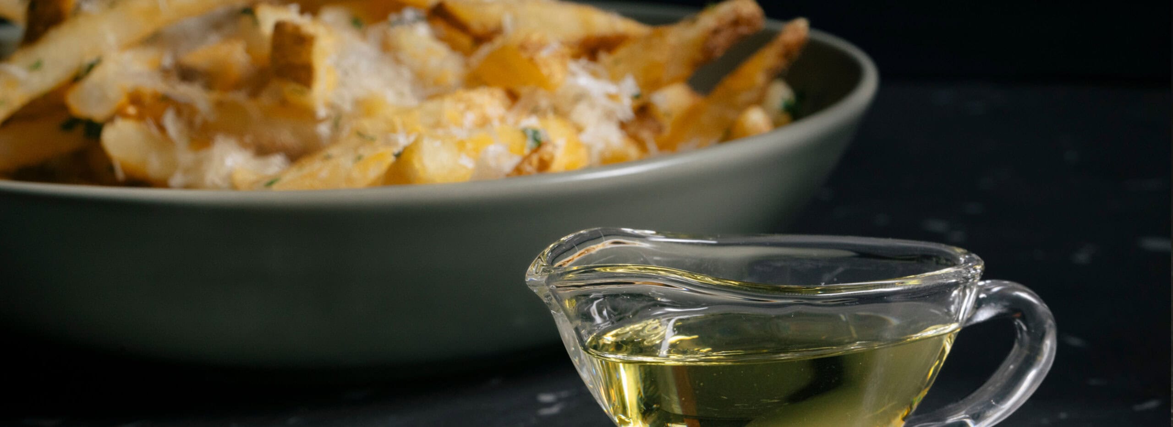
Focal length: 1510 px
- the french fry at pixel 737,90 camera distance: 43.0 centimeters
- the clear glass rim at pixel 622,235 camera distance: 32.0 centimeters
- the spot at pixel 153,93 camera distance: 37.9 centimeters
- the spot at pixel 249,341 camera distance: 35.1 centimeters
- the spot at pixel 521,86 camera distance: 39.4 centimeters
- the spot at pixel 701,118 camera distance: 42.0 centimeters
